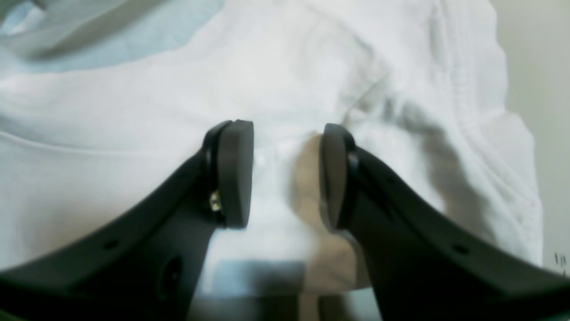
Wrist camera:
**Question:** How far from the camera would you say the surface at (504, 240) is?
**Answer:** 10.4 cm.

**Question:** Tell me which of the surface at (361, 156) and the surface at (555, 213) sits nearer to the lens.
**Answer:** The surface at (361, 156).

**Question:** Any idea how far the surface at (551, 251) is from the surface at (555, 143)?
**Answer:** 5.8 cm.

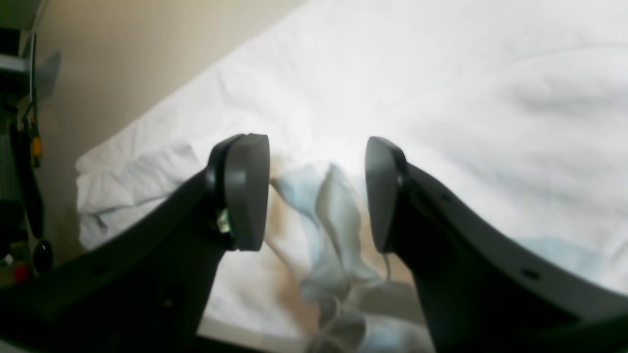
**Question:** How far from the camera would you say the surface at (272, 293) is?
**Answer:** 22.9 cm.

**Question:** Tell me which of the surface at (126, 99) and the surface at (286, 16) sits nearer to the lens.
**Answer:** The surface at (286, 16).

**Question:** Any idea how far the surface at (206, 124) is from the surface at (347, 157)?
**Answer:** 16.5 cm.

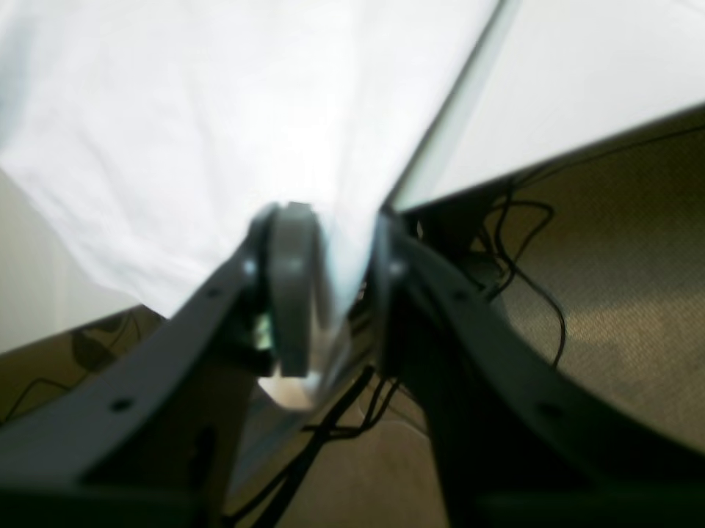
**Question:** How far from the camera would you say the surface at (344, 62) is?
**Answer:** 11.8 cm.

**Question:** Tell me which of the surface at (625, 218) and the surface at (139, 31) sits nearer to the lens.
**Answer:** The surface at (139, 31).

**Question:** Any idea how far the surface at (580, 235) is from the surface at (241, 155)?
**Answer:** 75.1 cm.

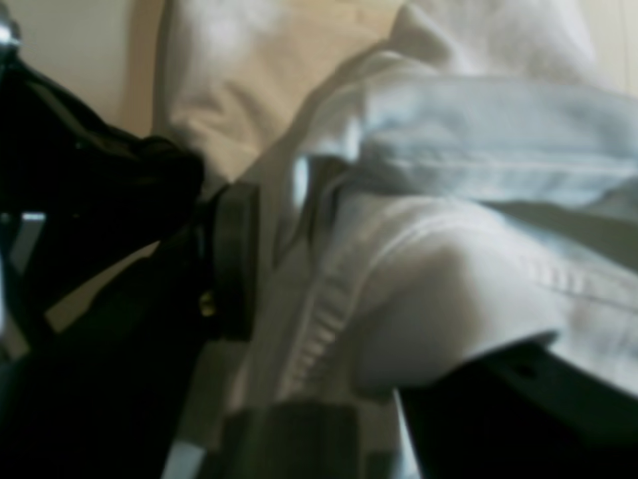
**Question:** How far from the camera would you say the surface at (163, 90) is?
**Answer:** 16.0 cm.

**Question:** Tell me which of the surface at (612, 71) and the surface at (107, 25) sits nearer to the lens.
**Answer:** The surface at (107, 25).

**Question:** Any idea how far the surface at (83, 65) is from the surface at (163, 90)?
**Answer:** 3.8 cm.

